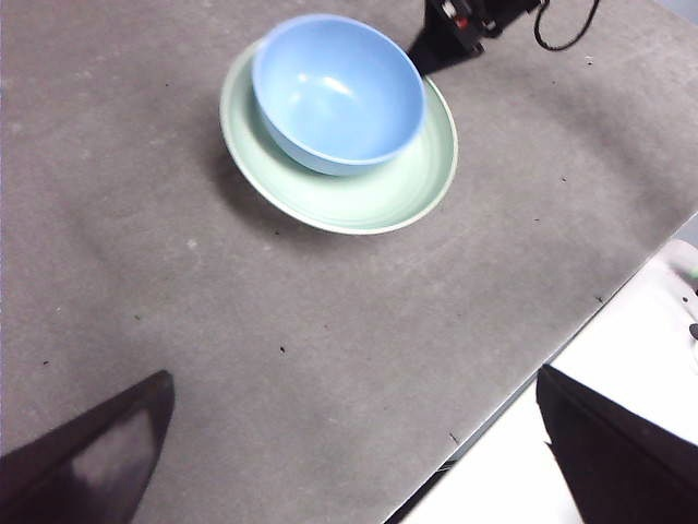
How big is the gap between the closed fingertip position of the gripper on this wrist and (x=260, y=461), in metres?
0.28

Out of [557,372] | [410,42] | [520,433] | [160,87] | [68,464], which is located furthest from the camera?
[410,42]

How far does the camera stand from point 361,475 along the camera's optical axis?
1.224 ft

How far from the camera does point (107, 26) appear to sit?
1.987ft

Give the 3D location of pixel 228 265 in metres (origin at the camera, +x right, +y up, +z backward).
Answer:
(-0.117, -0.003, -0.451)

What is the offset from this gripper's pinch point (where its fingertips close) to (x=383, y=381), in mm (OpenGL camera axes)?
(21, -70, -293)

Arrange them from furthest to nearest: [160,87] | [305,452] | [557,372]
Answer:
1. [160,87]
2. [305,452]
3. [557,372]

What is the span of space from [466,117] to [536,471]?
41.4 cm

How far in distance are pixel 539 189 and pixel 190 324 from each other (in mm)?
405

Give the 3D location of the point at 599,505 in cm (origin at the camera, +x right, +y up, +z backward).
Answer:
(4.6, -4.7, -9.5)

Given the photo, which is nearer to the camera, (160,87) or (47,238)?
(47,238)

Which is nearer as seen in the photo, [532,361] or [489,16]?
[532,361]

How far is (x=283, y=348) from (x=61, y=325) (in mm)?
177

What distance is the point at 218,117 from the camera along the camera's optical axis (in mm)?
552

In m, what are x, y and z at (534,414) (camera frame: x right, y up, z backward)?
(0.148, -0.127, -0.415)

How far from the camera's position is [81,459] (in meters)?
0.09

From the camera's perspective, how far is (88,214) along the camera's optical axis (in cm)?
45.9

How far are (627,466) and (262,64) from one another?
16.28 inches

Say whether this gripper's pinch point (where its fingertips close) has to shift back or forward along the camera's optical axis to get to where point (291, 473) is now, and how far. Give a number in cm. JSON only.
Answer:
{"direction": "forward", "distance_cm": 24.4}

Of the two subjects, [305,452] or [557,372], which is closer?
[557,372]

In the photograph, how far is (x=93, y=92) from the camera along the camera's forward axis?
1.784ft

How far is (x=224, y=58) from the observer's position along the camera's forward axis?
1.996ft

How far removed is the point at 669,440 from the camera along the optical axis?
0.278ft

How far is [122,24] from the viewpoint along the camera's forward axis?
0.61 metres

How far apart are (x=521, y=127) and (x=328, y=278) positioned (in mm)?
342

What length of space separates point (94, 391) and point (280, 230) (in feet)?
0.68

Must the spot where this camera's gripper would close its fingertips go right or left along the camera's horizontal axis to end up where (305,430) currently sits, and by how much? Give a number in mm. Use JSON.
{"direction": "left", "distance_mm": 41}
